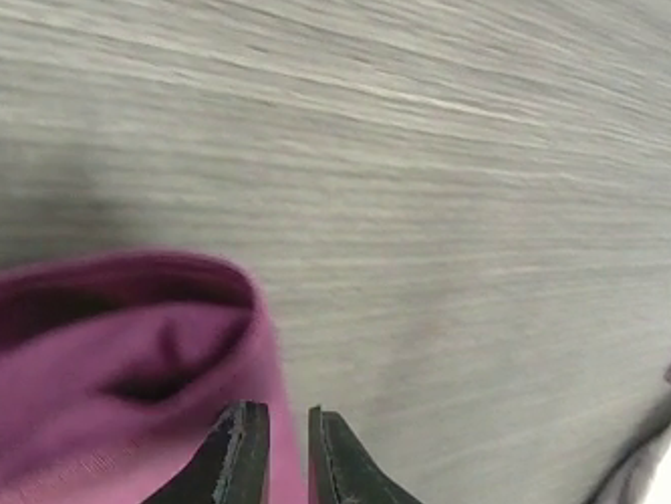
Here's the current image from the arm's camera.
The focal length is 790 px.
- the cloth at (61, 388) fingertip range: 4.3cm.
